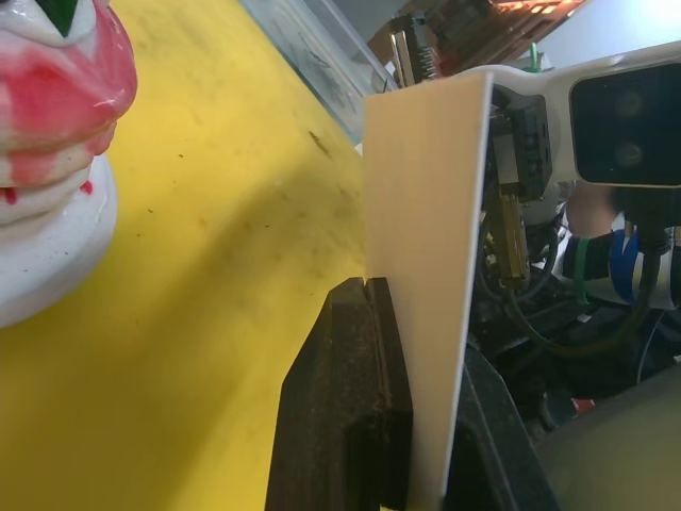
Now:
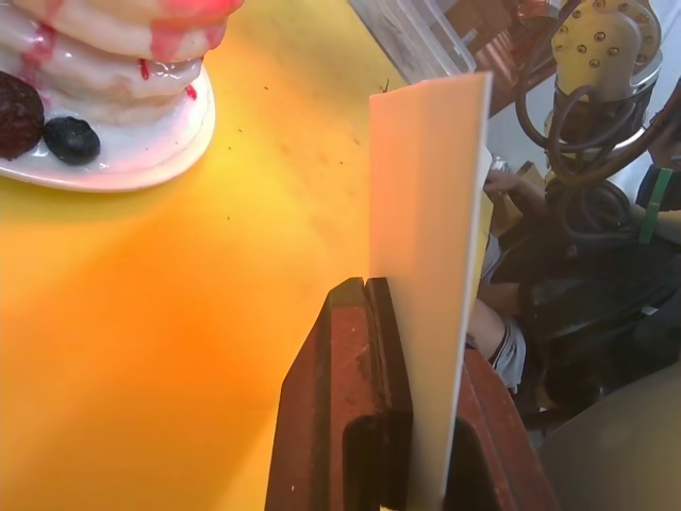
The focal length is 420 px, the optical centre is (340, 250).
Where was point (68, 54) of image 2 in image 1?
out of view
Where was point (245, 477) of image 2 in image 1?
out of view
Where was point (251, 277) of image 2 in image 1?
[167, 387]
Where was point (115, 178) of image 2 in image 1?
out of view
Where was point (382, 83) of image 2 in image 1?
[311, 128]
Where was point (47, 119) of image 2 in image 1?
out of view
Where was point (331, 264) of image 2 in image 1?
[260, 347]
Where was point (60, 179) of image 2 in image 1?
out of view
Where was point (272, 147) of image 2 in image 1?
[189, 223]
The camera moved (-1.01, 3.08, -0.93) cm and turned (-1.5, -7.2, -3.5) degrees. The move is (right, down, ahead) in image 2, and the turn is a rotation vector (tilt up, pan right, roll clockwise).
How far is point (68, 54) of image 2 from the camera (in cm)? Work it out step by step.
Same point in image 1: out of view, so can't triangulate
Depth by eye ≈ 10.7 cm
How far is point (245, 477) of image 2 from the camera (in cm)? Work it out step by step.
Same point in image 1: out of view, so can't triangulate
Depth by eye ≈ 12.4 cm
